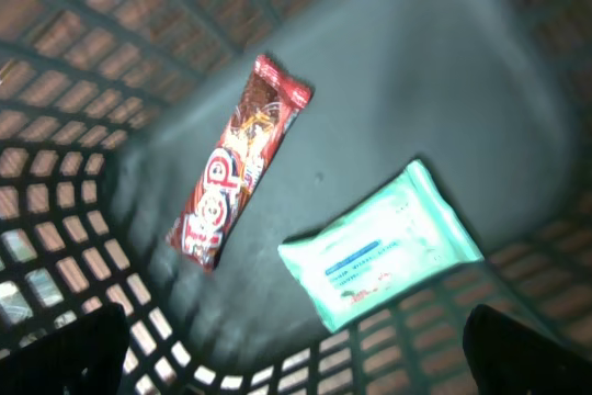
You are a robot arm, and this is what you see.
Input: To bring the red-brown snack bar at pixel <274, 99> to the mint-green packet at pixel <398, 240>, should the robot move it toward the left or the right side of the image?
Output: Right
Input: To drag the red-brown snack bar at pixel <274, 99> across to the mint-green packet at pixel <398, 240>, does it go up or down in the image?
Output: Down
